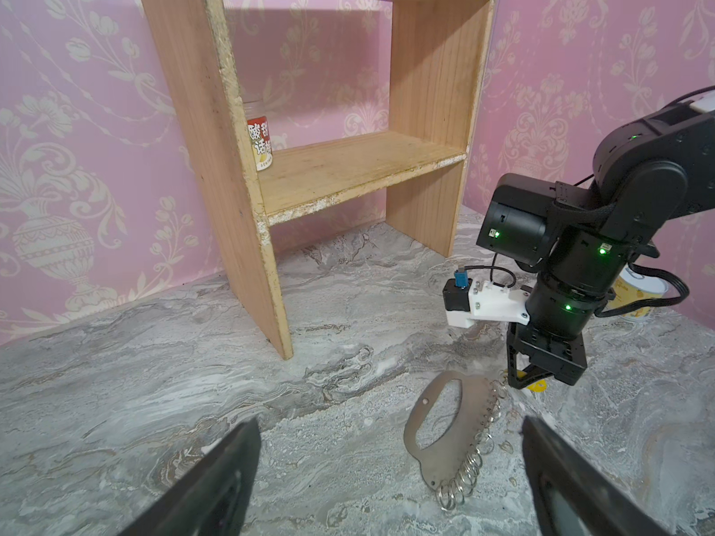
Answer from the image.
1. Please work out how wide the plate is. Give it in millimeters.
87
2. What's the real length of the plate, longest dimension, in millimeters?
144
3. How far from the camera would you say the plate is, in millimeters?
384
